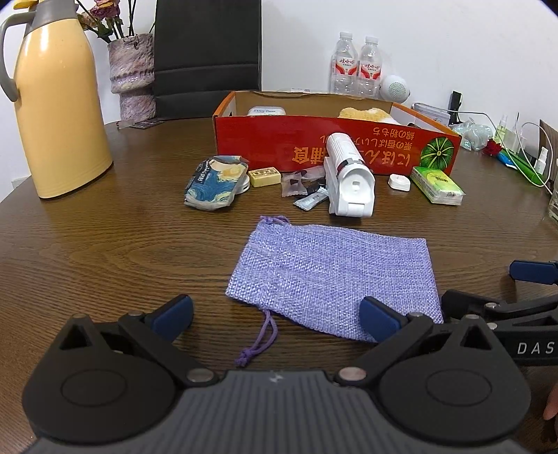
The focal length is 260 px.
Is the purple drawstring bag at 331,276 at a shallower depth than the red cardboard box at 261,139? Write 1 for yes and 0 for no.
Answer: 1
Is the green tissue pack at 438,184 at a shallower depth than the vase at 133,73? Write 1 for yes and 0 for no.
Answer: 1
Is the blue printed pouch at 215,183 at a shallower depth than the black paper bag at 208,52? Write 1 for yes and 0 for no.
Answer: 1
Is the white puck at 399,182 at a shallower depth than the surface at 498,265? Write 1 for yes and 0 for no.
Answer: 0
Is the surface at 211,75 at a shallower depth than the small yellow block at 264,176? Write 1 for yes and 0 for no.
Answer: 0
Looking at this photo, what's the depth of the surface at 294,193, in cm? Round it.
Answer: 26 cm
